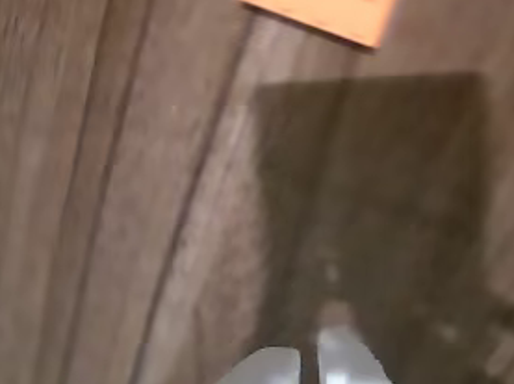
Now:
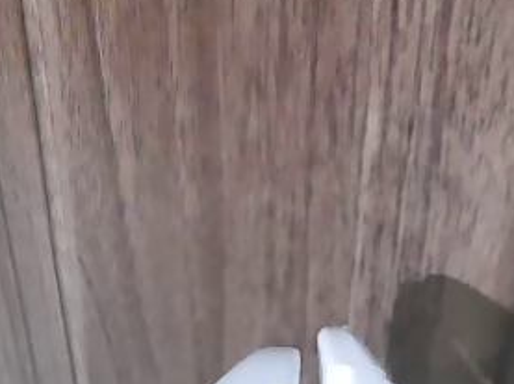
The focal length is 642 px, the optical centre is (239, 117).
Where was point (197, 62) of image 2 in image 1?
[490, 171]
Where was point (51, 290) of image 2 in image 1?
[130, 340]
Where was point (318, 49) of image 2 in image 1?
out of view
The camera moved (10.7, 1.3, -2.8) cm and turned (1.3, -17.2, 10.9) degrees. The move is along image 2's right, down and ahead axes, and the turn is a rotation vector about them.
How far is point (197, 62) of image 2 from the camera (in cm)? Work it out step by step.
Same point in image 1: (490, 171)
Lens distortion: small
With the camera's turn undone = (490, 171) rotated by (-1.3, 17.2, -10.9) degrees = (759, 119)
Disparity in x = 759 − 197 = 562 px
Pixels from centre = 759 − 239 = 520 px
Depth = (focal length × move right − pixels from centre × move ahead) ÷ disparity = (642 × 10.7 − 520 × (-2.8)) ÷ 562 = (6869.4 − (-1456)) ÷ 562 = 8325.4 ÷ 562 = 14.8 cm
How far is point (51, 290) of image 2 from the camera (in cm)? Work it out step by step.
Same point in image 1: (130, 340)
Lens distortion: small
With the camera's turn undone = (130, 340) rotated by (-1.3, 17.2, -10.9) degrees = (369, 356)
Disparity in x = 369 − 51 = 318 px
Pixels from centre = 369 − 239 = 130 px
Depth = (focal length × move right − pixels from centre × move ahead) ÷ disparity = (642 × 10.7 − 130 × (-2.8)) ÷ 318 = (6869.4 − (-364)) ÷ 318 = 7233.4 ÷ 318 = 22.7 cm
